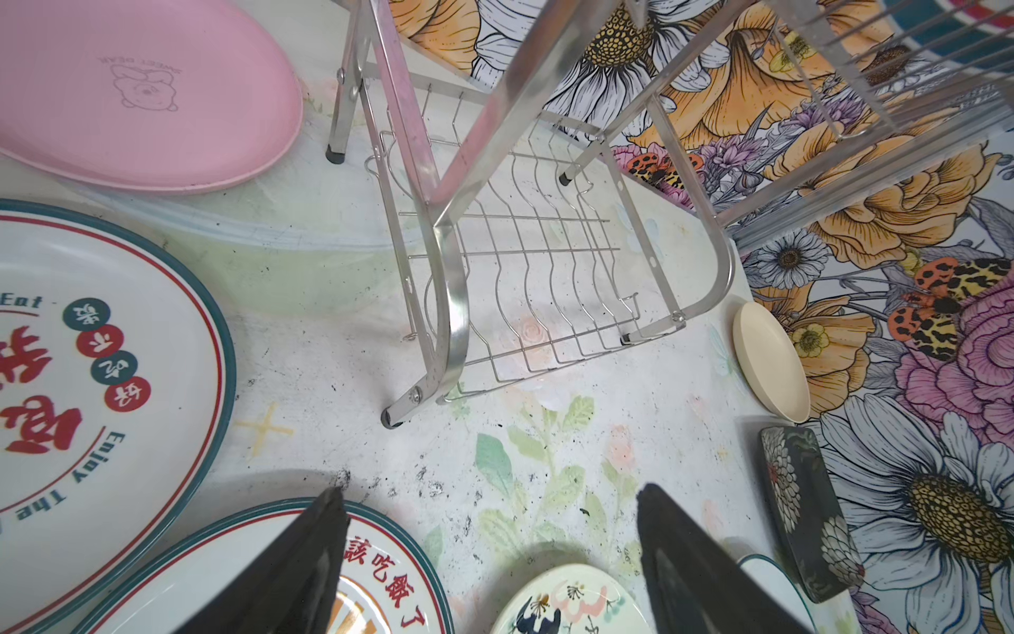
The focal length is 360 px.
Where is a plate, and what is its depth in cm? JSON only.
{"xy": [118, 364], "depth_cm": 20.3}
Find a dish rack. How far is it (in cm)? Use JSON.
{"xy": [533, 298], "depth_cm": 39.7}
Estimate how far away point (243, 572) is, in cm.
6.4
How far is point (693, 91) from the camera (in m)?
0.534
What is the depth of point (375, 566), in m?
0.226
